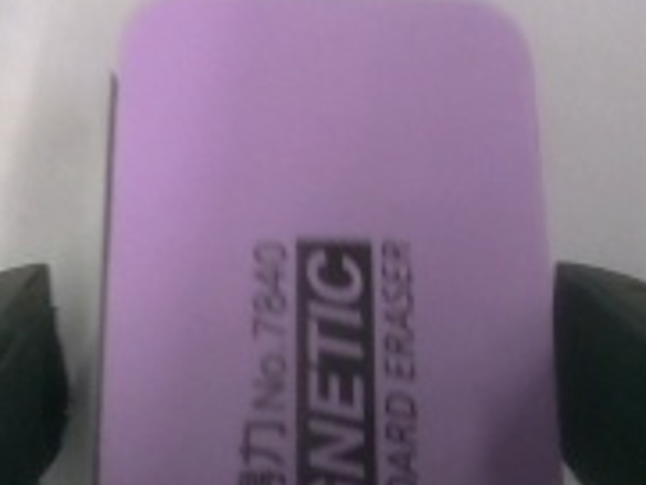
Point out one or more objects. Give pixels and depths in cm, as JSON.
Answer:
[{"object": "purple magnetic whiteboard eraser", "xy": [326, 358], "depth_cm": 8.7}]

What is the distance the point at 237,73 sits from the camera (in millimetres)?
94

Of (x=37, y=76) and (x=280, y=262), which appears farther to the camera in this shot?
(x=37, y=76)

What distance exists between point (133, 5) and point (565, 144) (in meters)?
0.074

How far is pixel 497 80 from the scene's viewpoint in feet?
0.328

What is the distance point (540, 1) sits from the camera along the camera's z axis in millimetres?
138

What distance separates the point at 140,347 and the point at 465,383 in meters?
0.037

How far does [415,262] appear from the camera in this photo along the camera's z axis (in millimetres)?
92

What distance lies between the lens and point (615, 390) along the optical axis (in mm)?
83

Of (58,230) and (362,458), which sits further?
(58,230)

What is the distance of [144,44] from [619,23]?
0.285 feet

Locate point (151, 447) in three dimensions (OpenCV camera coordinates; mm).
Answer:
(-18, 22, 81)

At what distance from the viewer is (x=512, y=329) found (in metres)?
0.091

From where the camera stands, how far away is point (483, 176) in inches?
3.80

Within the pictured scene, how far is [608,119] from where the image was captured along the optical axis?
0.444 feet

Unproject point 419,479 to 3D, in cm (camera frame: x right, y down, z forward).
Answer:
(1.0, 2.6, 8.6)

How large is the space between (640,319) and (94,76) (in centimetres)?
8.5
